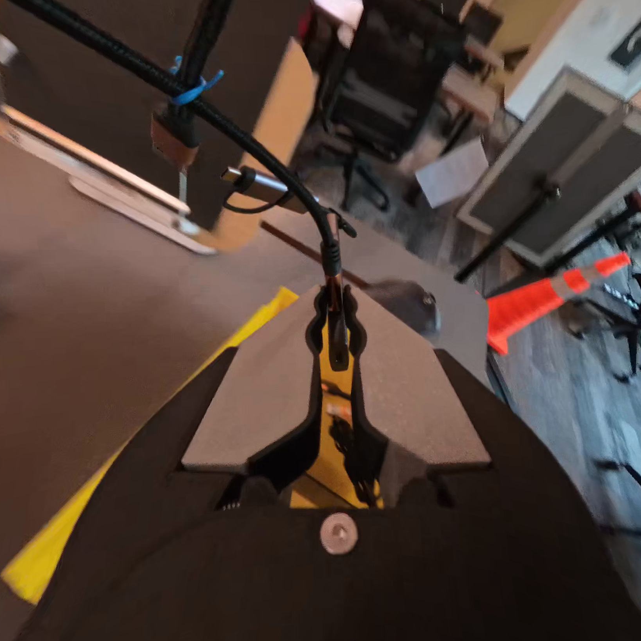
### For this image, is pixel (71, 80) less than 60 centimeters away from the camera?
Yes

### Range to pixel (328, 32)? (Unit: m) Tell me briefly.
In camera coordinates, pixel (328, 32) has a depth of 2.847 meters.

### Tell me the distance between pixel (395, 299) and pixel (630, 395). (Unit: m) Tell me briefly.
The distance from pixel (395, 299) to pixel (630, 395) is 2.436 meters.

